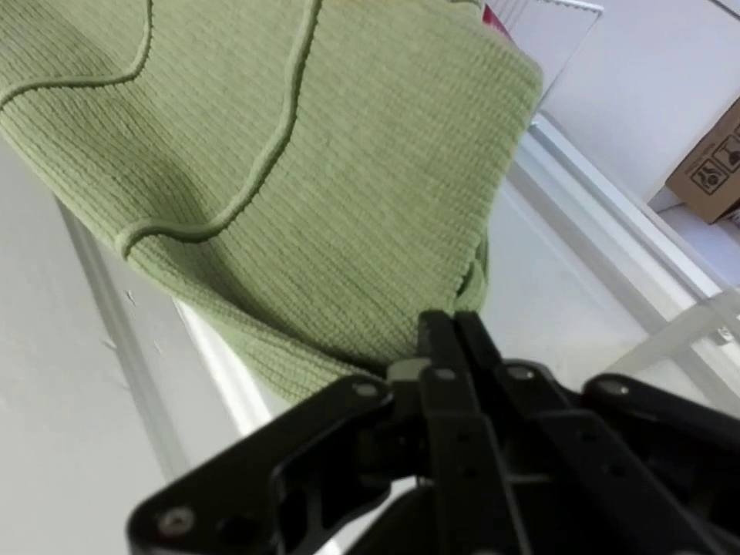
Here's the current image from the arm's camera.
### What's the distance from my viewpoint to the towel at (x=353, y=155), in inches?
6.9 in

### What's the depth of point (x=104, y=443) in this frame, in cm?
21.8 cm

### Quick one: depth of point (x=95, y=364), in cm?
23.8 cm

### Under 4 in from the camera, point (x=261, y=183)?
Nope

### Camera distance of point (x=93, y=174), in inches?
7.2 in

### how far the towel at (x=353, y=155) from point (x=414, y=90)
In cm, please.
2.6 cm

